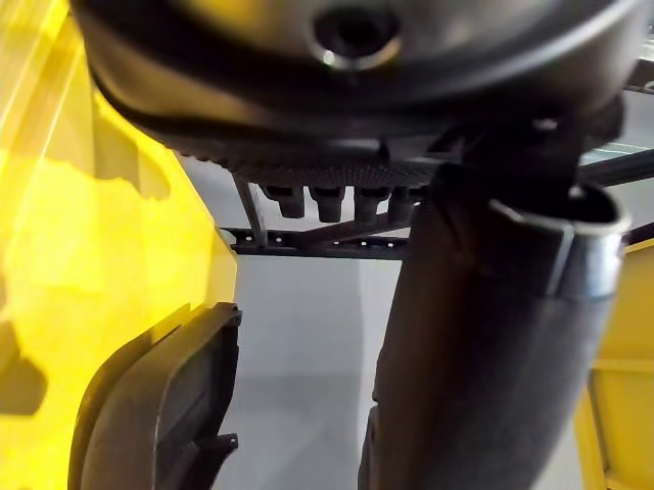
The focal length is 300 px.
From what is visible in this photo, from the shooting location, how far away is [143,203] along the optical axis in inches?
8.81

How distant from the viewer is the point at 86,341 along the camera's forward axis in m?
0.168

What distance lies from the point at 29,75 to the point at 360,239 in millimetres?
549

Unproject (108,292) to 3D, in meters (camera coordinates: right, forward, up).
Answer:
(-0.142, 0.188, -0.018)

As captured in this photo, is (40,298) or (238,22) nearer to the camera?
(238,22)

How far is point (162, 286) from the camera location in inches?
10.30

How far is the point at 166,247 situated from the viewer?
0.265 meters

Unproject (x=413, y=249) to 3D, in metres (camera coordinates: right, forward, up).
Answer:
(0.015, 0.063, 0.003)

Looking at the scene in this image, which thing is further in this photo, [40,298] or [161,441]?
[161,441]

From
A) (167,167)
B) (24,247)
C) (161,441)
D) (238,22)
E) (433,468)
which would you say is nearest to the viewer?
(238,22)

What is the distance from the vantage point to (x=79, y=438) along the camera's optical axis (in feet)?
0.478

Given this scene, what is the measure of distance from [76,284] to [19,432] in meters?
0.069

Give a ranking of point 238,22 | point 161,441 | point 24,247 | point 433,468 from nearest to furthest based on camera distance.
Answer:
point 238,22 → point 433,468 → point 24,247 → point 161,441

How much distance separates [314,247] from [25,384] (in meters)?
0.516

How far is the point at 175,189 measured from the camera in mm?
279

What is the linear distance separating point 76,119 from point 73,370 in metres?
0.127

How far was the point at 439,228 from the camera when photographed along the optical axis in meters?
0.056

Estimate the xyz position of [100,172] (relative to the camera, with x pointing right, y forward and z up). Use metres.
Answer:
(-0.136, 0.173, 0.051)

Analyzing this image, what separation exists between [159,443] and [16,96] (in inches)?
7.31

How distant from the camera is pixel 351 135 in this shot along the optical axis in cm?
5.2

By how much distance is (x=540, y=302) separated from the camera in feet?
0.155

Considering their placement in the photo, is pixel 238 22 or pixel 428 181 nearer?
pixel 238 22

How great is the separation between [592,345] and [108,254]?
22.8cm
